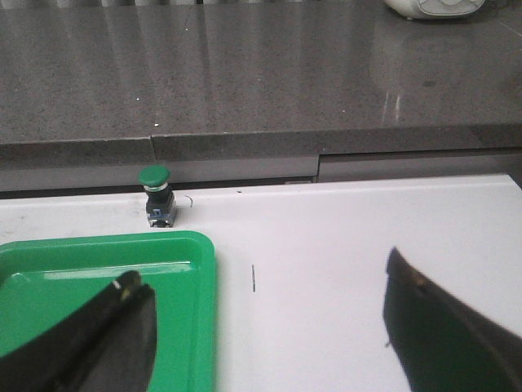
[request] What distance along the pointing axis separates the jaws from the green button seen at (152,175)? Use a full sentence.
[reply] Along where the gripper points, the separation between its tips and the green button seen at (152,175) is 366 millimeters.
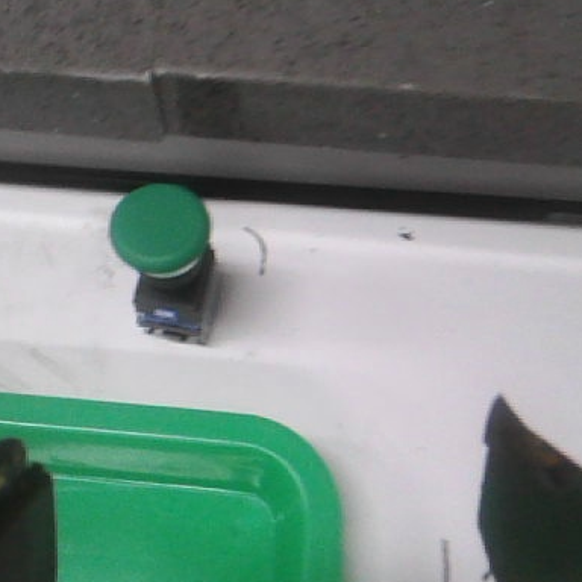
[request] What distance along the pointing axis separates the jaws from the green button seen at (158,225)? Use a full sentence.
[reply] Along where the gripper points, the separation between its tips and the green button seen at (158,225) is 167 millimeters.
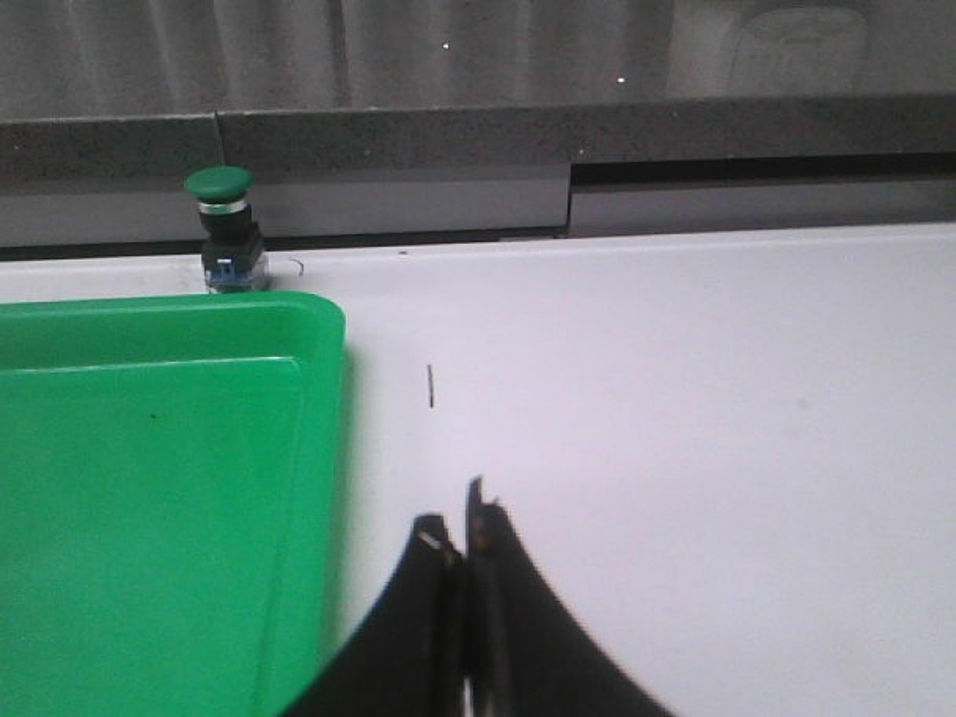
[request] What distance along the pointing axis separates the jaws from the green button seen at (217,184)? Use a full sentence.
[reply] Along where the gripper points, the separation between its tips and the green button seen at (217,184) is 346 millimeters.
